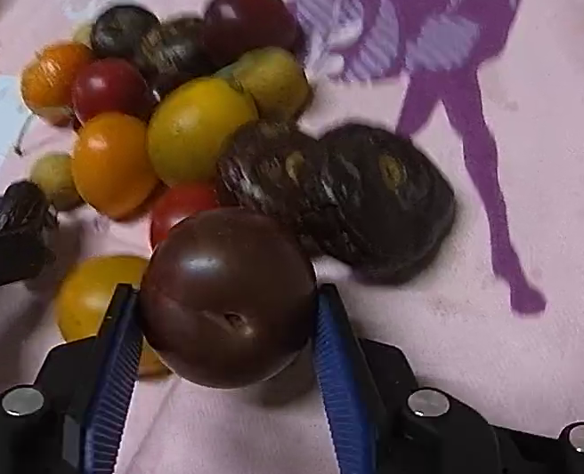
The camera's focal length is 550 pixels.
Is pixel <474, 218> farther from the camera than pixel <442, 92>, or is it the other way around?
pixel <442, 92>

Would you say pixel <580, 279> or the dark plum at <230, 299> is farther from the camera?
pixel <580, 279>

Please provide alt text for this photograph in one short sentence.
A robotic gripper closes around a dark round fruit beside a colourful pile of produce on a pink patterned cloth.

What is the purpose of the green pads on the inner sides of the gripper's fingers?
The pads are blue, not green.

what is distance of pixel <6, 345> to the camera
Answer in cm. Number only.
19.1

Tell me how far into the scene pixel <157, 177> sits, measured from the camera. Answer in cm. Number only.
19.5

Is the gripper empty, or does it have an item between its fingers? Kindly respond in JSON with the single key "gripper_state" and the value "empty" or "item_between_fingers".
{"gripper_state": "item_between_fingers"}

